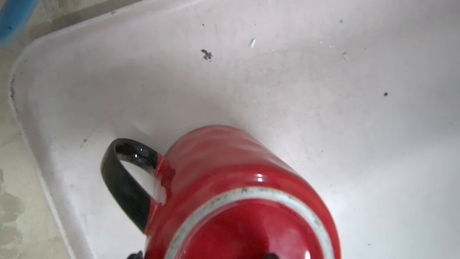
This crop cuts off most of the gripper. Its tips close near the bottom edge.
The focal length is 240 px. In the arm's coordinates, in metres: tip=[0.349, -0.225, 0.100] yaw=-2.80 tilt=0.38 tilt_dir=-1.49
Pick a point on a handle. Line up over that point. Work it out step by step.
Handle: at (125, 181)
Spot straight below the gripper: (206, 243)
Offset right in the image ≈ -0.035 m
Offset up in the image ≈ 0.018 m
Image right, in the arm's axes = (cos(yaw), sin(yaw)) = (cos(-2.80), sin(-2.80)) = (-0.942, -0.335)
Image up, in the arm's axes = (-sin(yaw), cos(yaw)) = (0.335, -0.942)
Move = offset right * image right + offset up * image up = -0.035 * (-0.942, -0.335) + 0.018 * (0.335, -0.942) = (0.039, -0.005) m
New position = tip + move = (0.349, -0.225) + (0.039, -0.005) = (0.388, -0.230) m
Length of the move = sqrt(0.039^2 + (-0.005)^2) = 0.039 m
Already lined up (within 0.02 m)? 0.039 >= 0.02, so no
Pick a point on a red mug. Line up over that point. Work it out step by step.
Red mug: at (238, 209)
Spot straight below the gripper: (206, 243)
Offset right in the image ≈ 0.011 m
Offset up in the image ≈ 0.016 m
Image right, in the arm's axes = (cos(yaw), sin(yaw)) = (cos(-2.80), sin(-2.80)) = (-0.942, -0.335)
Image up, in the arm's axes = (-sin(yaw), cos(yaw)) = (0.335, -0.942)
Move = offset right * image right + offset up * image up = 0.011 * (-0.942, -0.335) + 0.016 * (0.335, -0.942) = (-0.005, -0.019) m
New position = tip + move = (0.349, -0.225) + (-0.005, -0.019) = (0.344, -0.244) m
Length of the move = sqrt((-0.005)^2 + (-0.019)^2) = 0.01965 m
Already lined up (within 0.02 m)? 0.01965 < 0.02, so yes
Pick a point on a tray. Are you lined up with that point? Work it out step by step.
Tray: at (391, 82)
Spot straight below the gripper: (206, 243)
Offset right in the image ≈ 0.140 m
Offset up in the image ≈ 0.056 m
Image right, in the arm's axes = (cos(yaw), sin(yaw)) = (cos(-2.80), sin(-2.80)) = (-0.942, -0.335)
Image up, in the arm's axes = (-sin(yaw), cos(yaw)) = (0.335, -0.942)
Move = offset right * image right + offset up * image up = 0.140 * (-0.942, -0.335) + 0.056 * (0.335, -0.942) = (-0.113, -0.100) m
New position = tip + move = (0.349, -0.225) + (-0.113, -0.100) = (0.236, -0.325) m
Length of the move = sqrt((-0.113)^2 + (-0.100)^2) = 0.151 m
Lined up (within 0.02 m)? 0.151 >= 0.02, so no
